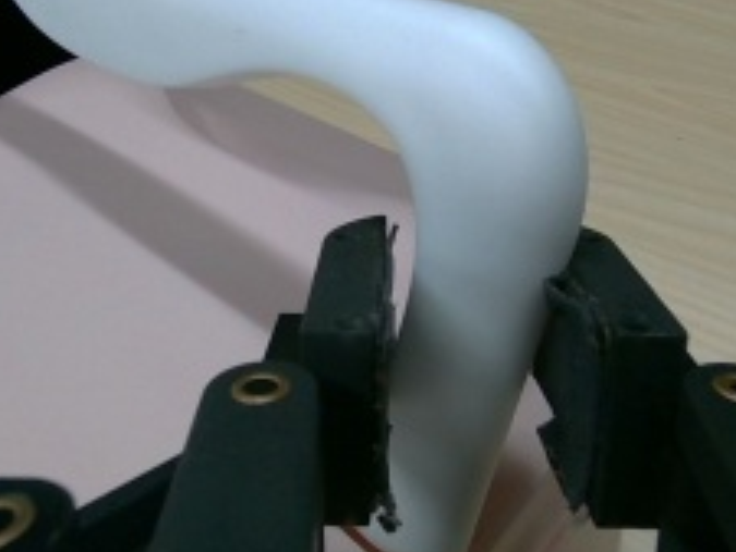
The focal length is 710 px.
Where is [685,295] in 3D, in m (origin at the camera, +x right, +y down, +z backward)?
(0.137, 0.008, -0.302)

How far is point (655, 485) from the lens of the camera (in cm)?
7.9

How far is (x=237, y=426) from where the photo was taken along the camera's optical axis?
2.63 inches

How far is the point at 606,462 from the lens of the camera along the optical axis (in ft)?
0.257

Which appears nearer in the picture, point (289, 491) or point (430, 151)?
point (289, 491)

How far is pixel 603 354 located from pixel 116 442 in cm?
13.1

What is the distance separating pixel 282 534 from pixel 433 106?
5.2cm

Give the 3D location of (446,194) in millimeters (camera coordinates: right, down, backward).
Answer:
(10, -10, -87)

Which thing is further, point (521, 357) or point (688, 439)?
point (521, 357)

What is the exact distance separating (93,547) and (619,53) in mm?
412

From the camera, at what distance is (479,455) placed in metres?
0.106

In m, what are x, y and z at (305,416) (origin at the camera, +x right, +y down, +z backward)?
(-0.006, 0.013, -0.069)

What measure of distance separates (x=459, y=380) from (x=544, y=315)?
14mm

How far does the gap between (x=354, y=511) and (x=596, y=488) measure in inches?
1.08

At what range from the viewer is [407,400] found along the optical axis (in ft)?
0.333

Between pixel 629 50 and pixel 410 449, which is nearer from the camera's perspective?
pixel 410 449

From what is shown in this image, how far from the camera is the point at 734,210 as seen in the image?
322mm

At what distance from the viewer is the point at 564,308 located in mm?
85

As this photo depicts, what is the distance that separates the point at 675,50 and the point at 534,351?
1.200ft

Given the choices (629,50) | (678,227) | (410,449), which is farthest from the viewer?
(629,50)

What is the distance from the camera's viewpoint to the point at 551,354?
0.091 meters

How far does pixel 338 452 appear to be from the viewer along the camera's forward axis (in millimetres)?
80

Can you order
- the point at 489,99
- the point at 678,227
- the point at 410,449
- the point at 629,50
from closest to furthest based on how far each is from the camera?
the point at 489,99 < the point at 410,449 < the point at 678,227 < the point at 629,50
